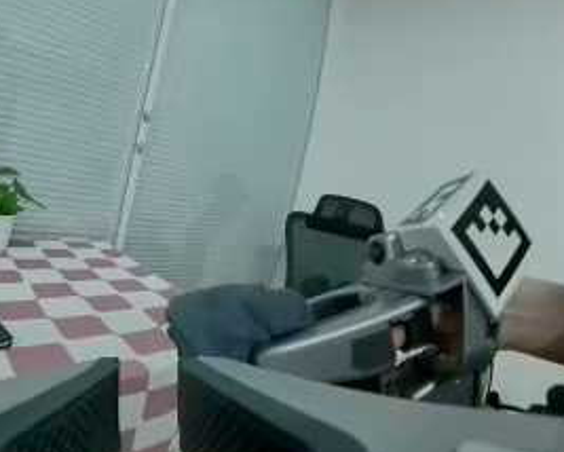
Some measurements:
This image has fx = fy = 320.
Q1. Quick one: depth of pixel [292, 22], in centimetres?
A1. 149.5 centimetres

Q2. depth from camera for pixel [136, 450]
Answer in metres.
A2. 0.420 metres

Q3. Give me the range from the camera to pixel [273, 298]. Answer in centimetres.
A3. 19.6 centimetres

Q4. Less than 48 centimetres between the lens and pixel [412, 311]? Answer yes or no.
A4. Yes

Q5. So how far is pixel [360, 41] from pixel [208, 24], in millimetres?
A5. 1109 millimetres

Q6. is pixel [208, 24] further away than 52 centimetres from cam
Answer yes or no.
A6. Yes

